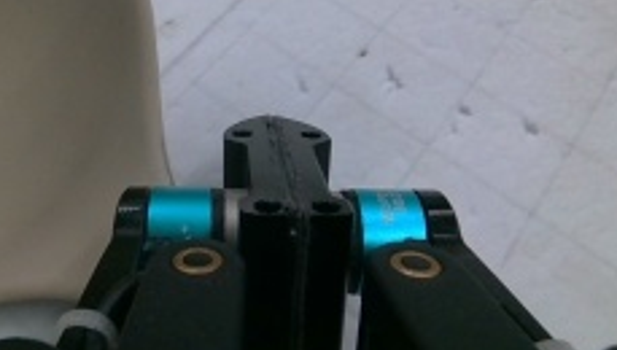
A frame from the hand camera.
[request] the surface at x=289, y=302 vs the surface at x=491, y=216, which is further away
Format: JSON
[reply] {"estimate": "surface at x=491, y=216"}
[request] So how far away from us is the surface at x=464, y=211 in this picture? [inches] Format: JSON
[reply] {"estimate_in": 4.8}
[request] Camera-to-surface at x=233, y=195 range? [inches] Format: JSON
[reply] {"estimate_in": 3.1}
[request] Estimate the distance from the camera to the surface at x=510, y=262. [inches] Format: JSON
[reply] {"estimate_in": 4.7}
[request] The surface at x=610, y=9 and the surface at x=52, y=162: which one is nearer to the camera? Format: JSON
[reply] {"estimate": "surface at x=52, y=162"}
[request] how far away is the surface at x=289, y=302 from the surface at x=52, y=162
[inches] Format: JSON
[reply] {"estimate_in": 1.8}
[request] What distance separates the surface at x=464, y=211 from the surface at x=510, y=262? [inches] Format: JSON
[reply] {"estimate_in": 0.5}
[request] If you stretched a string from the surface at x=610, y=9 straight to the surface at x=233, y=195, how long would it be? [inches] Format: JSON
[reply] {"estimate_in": 4.7}
